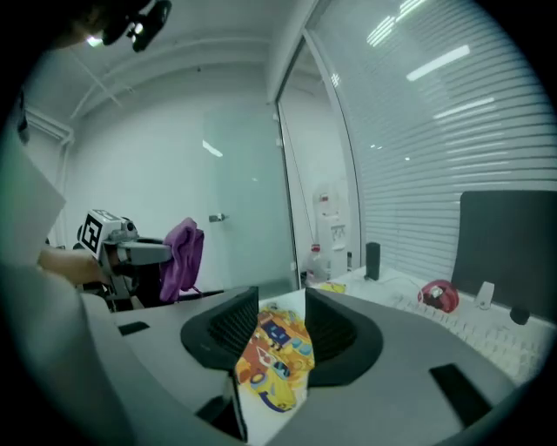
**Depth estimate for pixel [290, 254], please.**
1513 millimetres

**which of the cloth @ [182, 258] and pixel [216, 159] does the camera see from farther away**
Pixel [216, 159]

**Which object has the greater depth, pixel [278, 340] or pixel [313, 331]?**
Pixel [278, 340]

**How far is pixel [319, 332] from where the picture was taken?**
79 millimetres

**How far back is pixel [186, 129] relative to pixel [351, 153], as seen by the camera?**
666 millimetres

